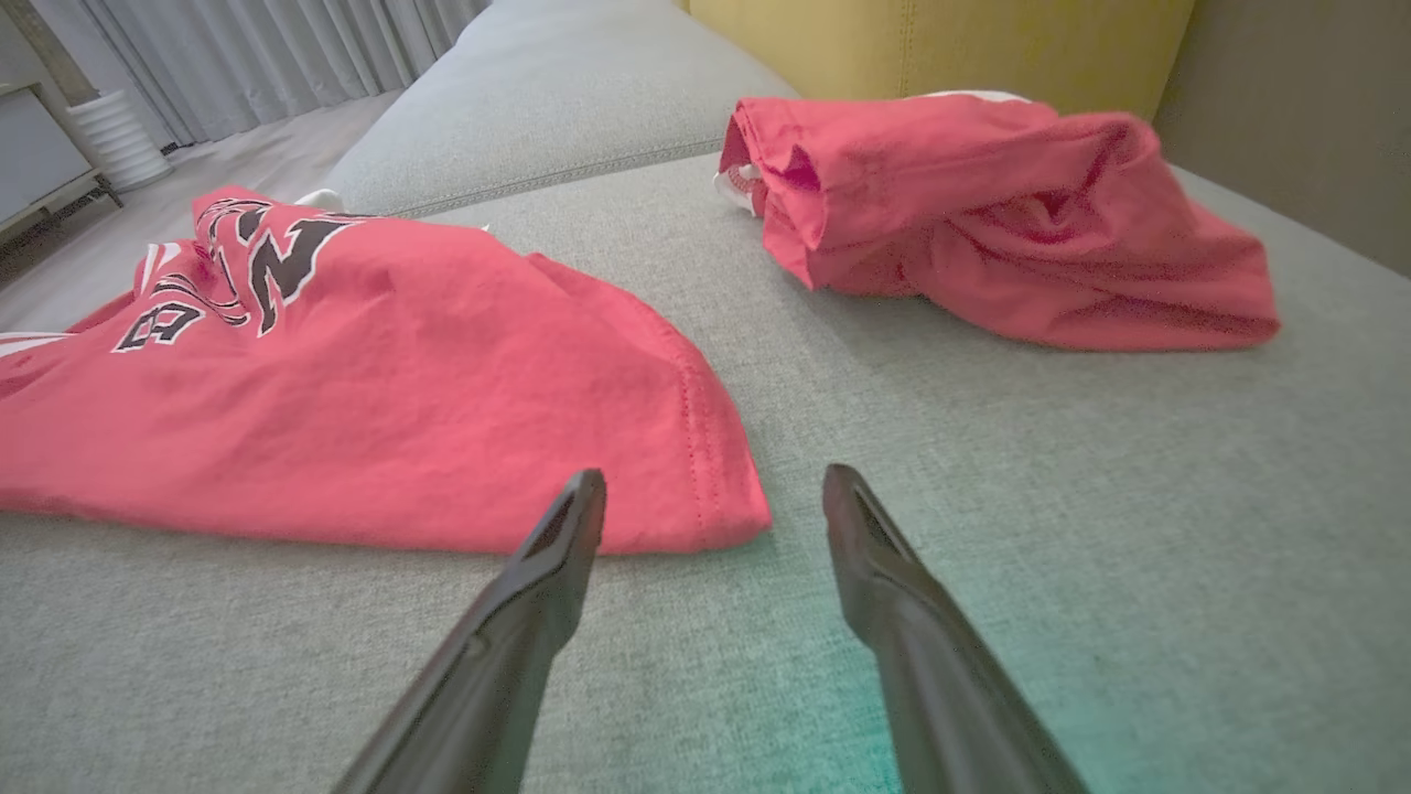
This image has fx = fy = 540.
- What's the z-distance of the red garment from the camera in inches? Leave out the unit.
= 5.9
- How far does the red garment extend at its longest in inches? Leave out the unit.
= 8.0
